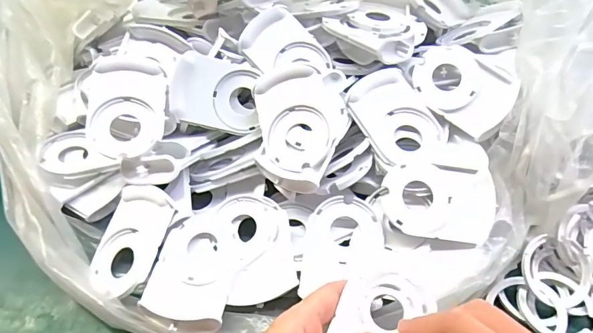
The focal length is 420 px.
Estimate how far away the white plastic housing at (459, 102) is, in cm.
34.5
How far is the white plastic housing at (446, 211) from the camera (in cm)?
31.3
